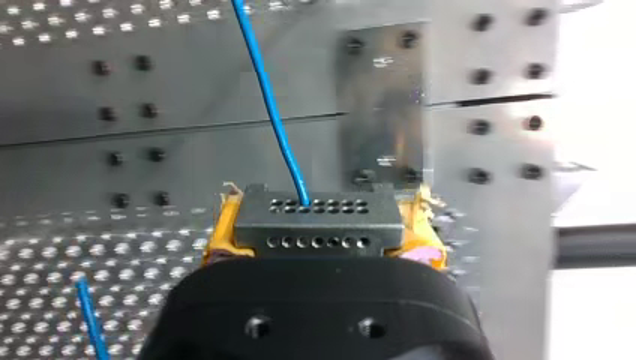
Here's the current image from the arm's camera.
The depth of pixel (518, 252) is 295 mm.
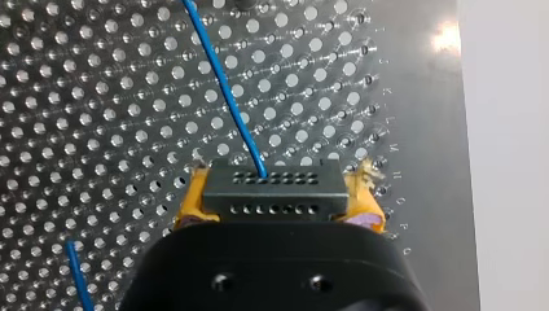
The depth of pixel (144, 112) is 292 mm.
